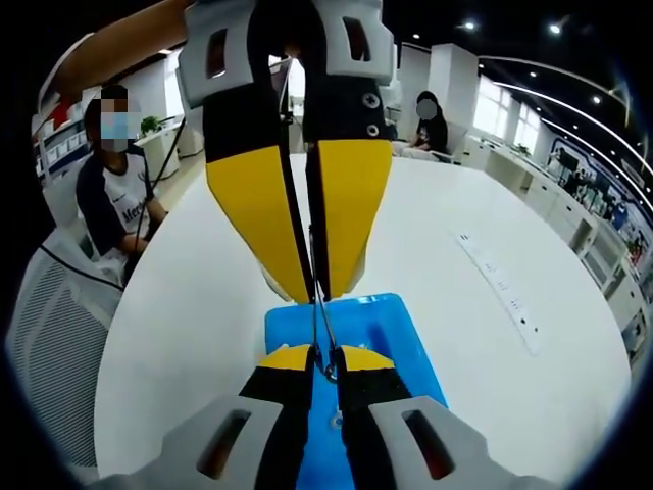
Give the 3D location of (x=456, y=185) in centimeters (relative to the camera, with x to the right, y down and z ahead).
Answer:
(40.1, -20.3, 57.4)

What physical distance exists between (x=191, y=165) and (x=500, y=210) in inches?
150.78

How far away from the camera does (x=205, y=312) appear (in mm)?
217

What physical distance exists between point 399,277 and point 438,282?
0.059 m

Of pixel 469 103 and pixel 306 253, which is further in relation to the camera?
pixel 469 103

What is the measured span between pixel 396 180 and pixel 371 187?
541 millimetres

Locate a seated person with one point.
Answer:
(120, 210)

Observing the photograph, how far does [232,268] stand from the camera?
0.896ft

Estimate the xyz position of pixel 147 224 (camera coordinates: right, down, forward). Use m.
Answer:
(-0.688, -0.097, 0.602)

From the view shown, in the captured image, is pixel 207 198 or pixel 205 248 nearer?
pixel 205 248

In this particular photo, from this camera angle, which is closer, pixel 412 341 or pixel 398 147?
pixel 412 341

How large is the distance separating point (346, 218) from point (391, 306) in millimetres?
154

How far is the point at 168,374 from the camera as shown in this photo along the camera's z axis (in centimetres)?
15.0

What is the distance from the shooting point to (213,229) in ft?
1.109

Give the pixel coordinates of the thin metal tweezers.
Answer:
(319, 296)

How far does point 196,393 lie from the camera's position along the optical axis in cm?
14.4

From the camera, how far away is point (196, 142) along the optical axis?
310.7cm

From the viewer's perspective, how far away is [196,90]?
4.3 cm

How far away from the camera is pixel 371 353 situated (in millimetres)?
92
